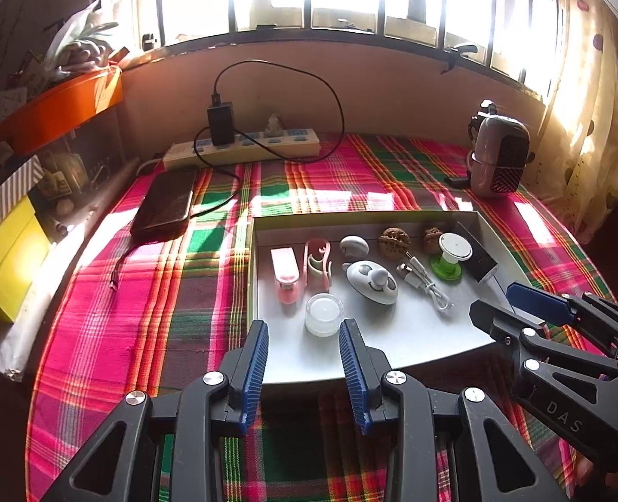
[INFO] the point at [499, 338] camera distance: 11.3 cm
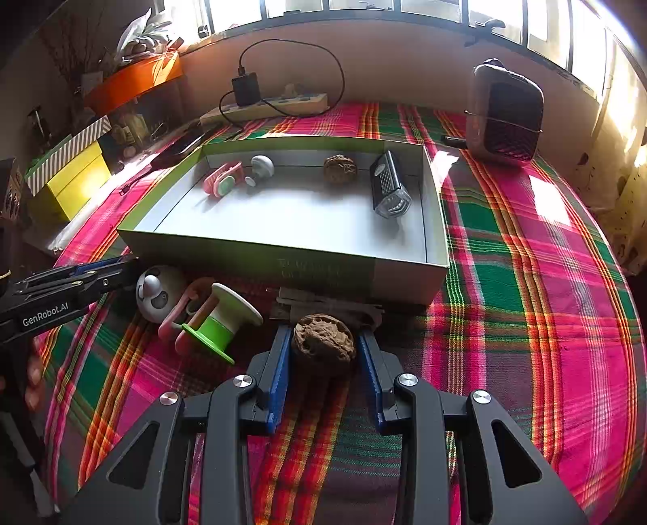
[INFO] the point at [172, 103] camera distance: 43.4 cm
